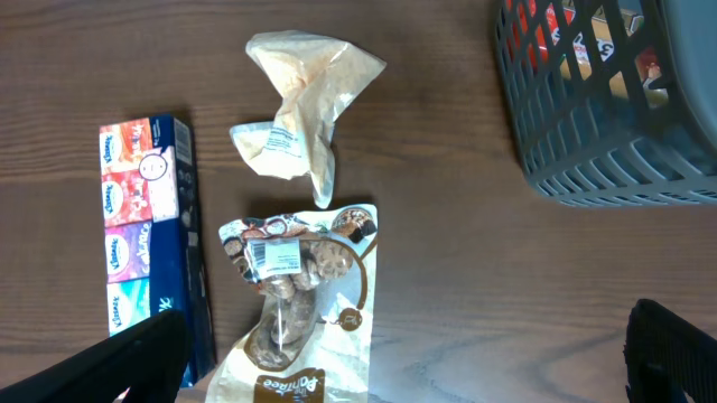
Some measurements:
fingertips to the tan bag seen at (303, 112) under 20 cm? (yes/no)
No.
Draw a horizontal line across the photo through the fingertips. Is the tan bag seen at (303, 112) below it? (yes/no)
No.
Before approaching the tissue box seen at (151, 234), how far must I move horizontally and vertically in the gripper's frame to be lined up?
Left: 19.8 cm / down: 10.7 cm.
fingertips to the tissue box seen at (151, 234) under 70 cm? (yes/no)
Yes.
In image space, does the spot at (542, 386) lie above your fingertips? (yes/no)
No.
